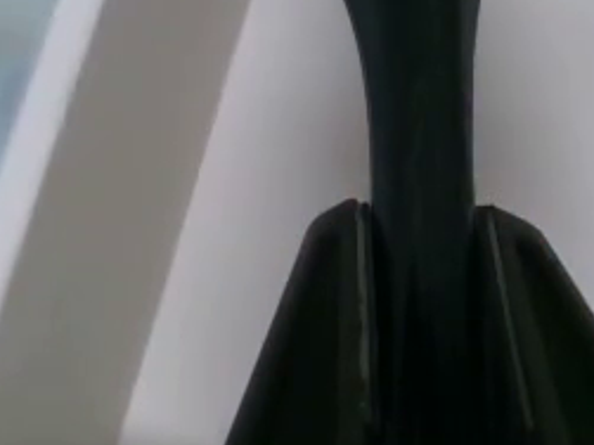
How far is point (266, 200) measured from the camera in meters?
0.420

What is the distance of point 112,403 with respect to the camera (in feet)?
1.287

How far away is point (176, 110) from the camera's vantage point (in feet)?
1.282

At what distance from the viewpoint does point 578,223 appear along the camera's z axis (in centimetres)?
37.1

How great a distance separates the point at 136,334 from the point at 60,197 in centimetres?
10.9

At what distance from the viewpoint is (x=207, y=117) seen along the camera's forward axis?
423 mm

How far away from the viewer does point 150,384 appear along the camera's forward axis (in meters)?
0.412

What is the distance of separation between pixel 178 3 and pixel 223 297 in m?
0.150

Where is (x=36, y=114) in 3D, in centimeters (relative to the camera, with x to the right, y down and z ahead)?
(-10.0, -4.1, 30.8)

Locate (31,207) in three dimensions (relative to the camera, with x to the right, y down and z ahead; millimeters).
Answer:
(-100, -6, 303)

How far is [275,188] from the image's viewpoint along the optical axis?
0.420m

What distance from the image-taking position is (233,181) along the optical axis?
0.425 metres

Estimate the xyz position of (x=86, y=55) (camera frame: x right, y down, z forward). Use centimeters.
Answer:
(-8.2, -6.6, 31.5)

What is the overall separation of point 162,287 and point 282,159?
0.094 meters

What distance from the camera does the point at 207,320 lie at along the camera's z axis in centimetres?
41.3
